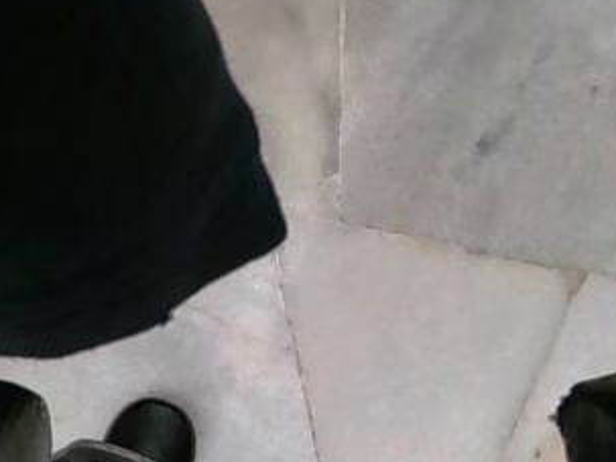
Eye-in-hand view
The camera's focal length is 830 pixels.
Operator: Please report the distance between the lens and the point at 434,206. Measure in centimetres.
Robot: Roughly 64.1cm.
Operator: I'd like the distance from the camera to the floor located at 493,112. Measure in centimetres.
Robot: Roughly 65.2cm.
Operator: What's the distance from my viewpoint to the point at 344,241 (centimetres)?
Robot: Roughly 62.7cm.
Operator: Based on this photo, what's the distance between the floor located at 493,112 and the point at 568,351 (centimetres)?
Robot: Roughly 19.0cm.
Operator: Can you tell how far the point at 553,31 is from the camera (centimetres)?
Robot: Roughly 66.3cm.
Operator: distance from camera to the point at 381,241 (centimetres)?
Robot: Roughly 63.2cm.
